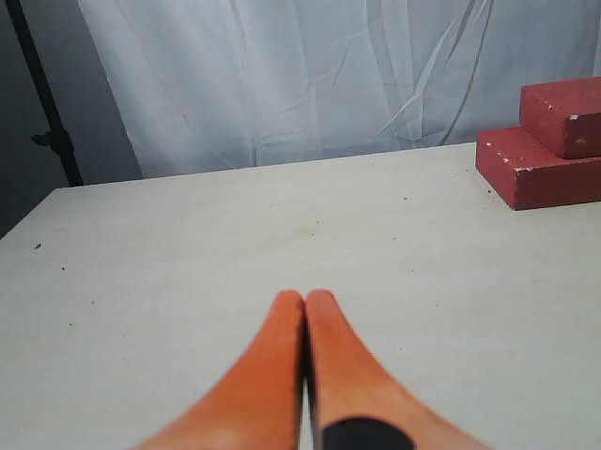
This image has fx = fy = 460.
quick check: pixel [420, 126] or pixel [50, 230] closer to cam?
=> pixel [50, 230]
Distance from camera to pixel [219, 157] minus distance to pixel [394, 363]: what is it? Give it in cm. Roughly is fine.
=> 41 centimetres
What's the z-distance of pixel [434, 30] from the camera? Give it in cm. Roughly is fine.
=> 64 centimetres
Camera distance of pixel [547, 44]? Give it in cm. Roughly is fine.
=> 65 centimetres
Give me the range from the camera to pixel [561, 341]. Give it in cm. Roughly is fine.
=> 34 centimetres
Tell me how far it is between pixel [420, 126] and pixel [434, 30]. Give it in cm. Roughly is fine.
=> 14 centimetres
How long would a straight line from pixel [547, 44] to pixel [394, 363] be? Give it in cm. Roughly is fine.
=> 53 centimetres
